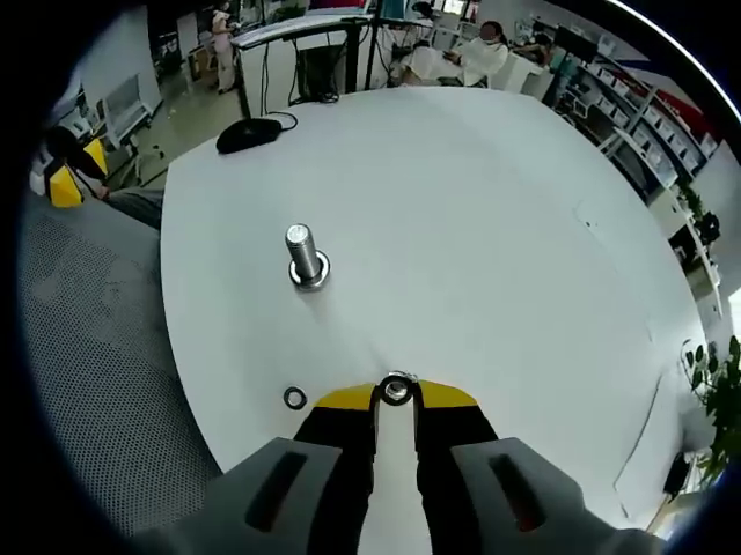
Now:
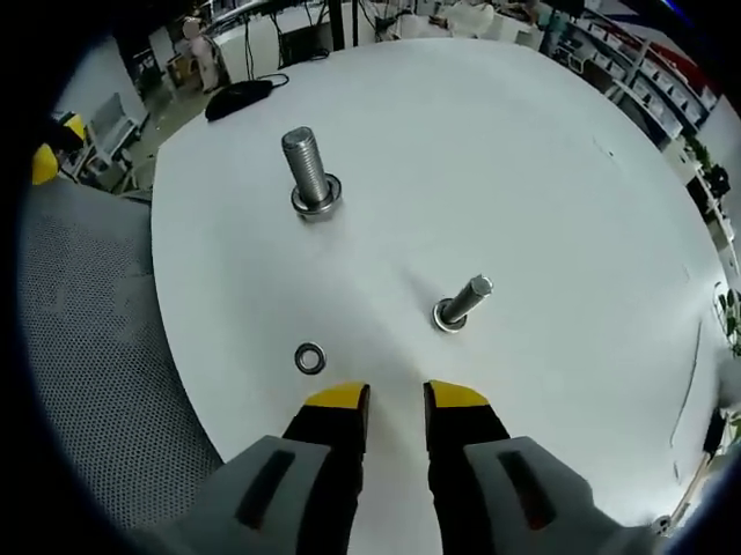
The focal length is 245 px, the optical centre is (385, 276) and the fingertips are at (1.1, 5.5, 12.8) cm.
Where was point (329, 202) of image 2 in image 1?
[320, 280]
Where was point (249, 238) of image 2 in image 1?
[250, 293]
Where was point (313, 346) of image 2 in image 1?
[297, 389]
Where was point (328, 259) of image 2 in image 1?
[315, 328]
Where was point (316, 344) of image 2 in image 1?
[300, 388]
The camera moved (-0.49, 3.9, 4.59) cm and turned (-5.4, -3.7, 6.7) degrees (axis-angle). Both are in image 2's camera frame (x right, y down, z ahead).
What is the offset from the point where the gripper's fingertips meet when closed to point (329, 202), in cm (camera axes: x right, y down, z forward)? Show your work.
Match in image 1: (320, 280)
Lens distortion: small
Corrected for the turn = (320, 280) rotated by (5.4, 3.7, -6.7) degrees = (336, 264)
Parallax in y = 264 - 202 = 62 px
Pixels from centre = 264 - 276 = -12 px
Depth = (focal length × move down - pixels from centre × move ahead) / parallax = (245 × 3.9 - (-12) × 4.59) / 62 = (955.5 - (-55.08)) / 62 = 1010.58 / 62 = 16.3 cm
Right of the camera ≈ -4.0 cm
Down from the camera ≈ -5.2 cm
From the fingertips = (right, down, depth) - fingertips = (-4.0, -5.2, 16.3) - (1.1, 5.5, 12.8) = (-5.1, -10.7, 3.5) cm
Would the fingertips close on that exact spot? no
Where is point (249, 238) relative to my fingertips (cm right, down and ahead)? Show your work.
Match in image 1: (250, 293)
Lens distortion: too large to triangulate
Estimated depth ≈ 16.4 cm
Right of the camera ≈ -10.4 cm
Down from the camera ≈ -2.9 cm
From the fingertips = (right, down, depth) - fingertips = (-10.4, -2.9, 16.4) - (1.1, 5.5, 12.8) = (-11.5, -8.4, 3.6) cm
Would the fingertips close on that exact spot? no
